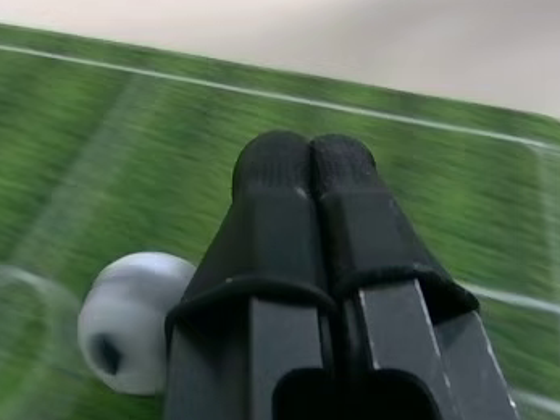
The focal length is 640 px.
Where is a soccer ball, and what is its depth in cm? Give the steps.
Position in the image: (133, 320)
Endpoints: (111, 387), (146, 253)
Apparent size = sqrt((146 - 111)**2 + (387 - 253)**2) = 138 px
Real size ~ 2.3 cm
Depth = focal length * real size / apparent size = 640 * 2.3 / 138 = 10.7 cm
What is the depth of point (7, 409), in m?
0.113
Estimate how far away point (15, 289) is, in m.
0.132
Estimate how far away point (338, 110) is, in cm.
17.5
